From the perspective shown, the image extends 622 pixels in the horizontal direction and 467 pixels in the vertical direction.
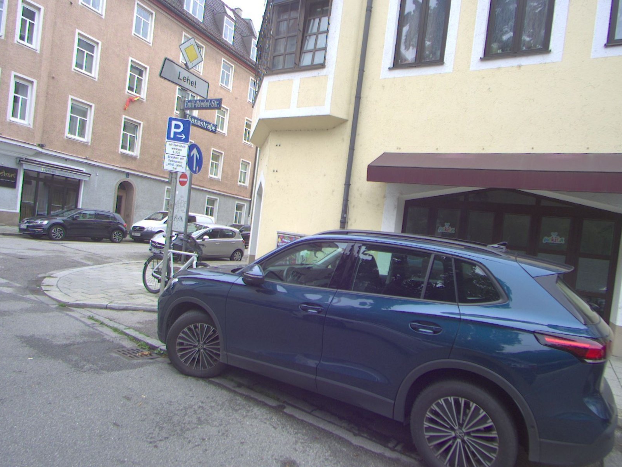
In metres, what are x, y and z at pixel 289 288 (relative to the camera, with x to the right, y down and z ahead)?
(-0.19, 0.48, 3.48)

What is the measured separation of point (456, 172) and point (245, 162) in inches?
1091

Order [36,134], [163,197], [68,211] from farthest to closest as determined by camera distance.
[163,197] → [36,134] → [68,211]

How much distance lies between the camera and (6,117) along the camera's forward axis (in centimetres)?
1769

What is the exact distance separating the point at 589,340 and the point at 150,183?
25951 millimetres

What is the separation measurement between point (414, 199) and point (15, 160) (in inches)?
765

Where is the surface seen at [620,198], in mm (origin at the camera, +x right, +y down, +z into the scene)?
(5192, -566, 6383)

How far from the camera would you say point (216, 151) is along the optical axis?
29938 mm

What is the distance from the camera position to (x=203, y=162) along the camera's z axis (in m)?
7.84

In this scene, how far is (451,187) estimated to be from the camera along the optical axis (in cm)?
777

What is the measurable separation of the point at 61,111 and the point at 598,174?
75.3 ft

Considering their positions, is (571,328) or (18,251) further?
(18,251)

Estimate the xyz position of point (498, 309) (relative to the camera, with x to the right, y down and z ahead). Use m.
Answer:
(1.30, 0.51, 2.63)

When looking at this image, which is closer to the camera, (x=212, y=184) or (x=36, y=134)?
(x=36, y=134)

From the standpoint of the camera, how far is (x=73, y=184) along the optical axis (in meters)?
21.1

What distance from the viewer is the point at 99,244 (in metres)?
16.1

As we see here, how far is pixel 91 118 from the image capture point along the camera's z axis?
70.4 ft

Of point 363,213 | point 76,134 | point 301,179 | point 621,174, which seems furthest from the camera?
point 76,134

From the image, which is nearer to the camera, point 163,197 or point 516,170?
point 516,170

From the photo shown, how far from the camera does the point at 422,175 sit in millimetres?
7259

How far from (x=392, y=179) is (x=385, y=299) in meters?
4.92

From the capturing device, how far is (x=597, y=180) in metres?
5.92

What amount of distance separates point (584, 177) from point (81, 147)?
74.9 ft
